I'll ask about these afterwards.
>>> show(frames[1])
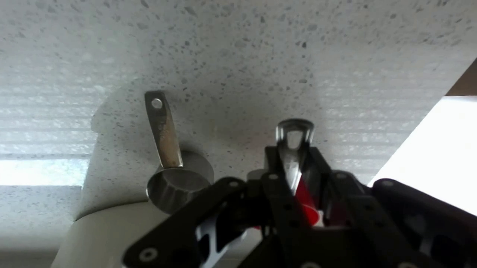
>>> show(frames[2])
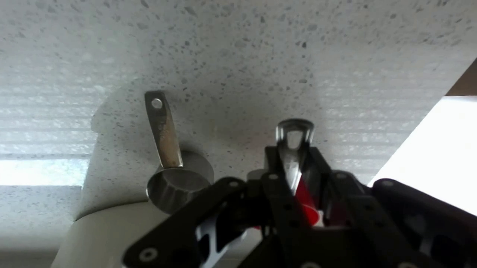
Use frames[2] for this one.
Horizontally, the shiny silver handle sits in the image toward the left.
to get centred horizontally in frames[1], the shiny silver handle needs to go right.
